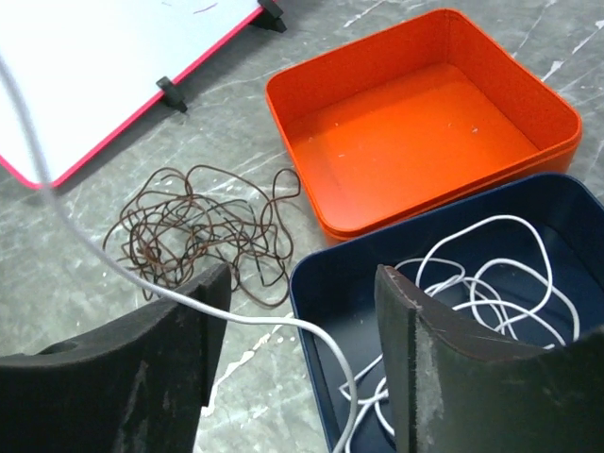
In the image, the sideways direction toward the whiteboard near (89, 51) for the gripper is left.
The whiteboard near (89, 51), when compared with the orange tray near (417, 120) in the photo, sits on the left.
The way the orange tray near (417, 120) must go, vertically in the frame, to land at the whiteboard near (89, 51) is up.
